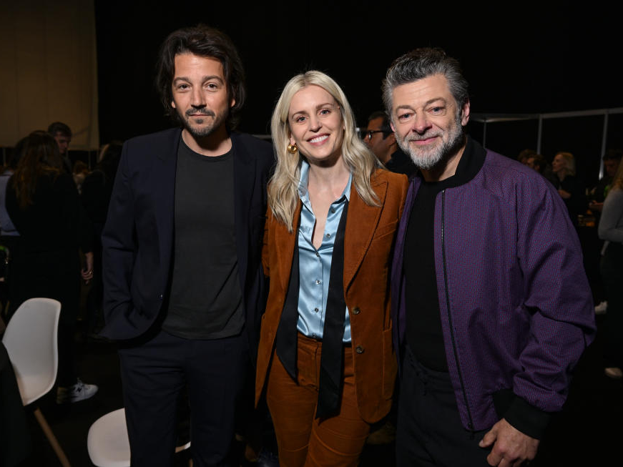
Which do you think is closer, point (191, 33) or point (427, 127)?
point (427, 127)

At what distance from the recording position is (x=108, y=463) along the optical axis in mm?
1791

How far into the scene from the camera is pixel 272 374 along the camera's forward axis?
174 centimetres

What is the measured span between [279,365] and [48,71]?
41.6ft

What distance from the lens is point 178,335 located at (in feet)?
5.84

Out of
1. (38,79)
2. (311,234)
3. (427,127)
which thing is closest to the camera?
(427,127)

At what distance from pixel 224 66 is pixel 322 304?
38.7 inches

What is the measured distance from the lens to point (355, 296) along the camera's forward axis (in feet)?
5.13

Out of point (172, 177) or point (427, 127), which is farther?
point (172, 177)

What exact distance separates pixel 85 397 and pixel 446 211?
3078mm

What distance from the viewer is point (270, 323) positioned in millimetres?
1706

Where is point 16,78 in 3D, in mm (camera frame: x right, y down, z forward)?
(-7076, -3727, 11290)

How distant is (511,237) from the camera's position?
1268 mm

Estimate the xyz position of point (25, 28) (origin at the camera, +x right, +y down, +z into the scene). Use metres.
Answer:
(-6.85, -4.90, 11.25)

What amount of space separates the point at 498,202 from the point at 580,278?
11.1 inches

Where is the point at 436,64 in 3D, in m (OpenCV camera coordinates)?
(0.37, -0.50, 1.38)

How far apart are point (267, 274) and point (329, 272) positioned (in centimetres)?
38

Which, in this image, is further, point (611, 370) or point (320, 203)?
point (611, 370)

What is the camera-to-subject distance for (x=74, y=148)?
12197 millimetres

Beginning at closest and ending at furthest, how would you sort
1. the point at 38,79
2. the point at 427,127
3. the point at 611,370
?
the point at 427,127 → the point at 611,370 → the point at 38,79

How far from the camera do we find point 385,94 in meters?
1.56

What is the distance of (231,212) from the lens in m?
1.75

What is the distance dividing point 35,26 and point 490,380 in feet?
44.2
